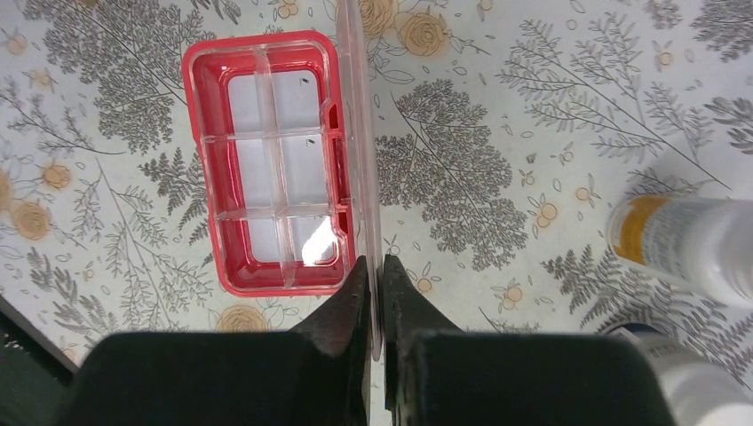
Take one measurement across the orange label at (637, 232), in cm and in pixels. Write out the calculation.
True size ≈ 3.9 cm
Endpoints: (627, 258), (652, 196)
Apparent size = √((652 − 627)² + (258 − 196)²) = 67 px
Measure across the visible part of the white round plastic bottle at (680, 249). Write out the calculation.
True size ≈ 4.5 cm
Endpoints: (678, 285), (683, 198)
Apparent size = √((683 − 678)² + (285 − 198)²) = 87 px
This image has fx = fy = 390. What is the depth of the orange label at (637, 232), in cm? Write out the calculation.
Distance from the camera = focal length × true size / apparent size = 390 × 3.9 / 67 = 22.7 cm
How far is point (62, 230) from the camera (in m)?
0.28
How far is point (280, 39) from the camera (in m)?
0.15
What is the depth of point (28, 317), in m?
0.29
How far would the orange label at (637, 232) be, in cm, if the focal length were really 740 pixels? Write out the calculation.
Distance from the camera = focal length × true size / apparent size = 740 × 3.9 / 67 = 43.1 cm
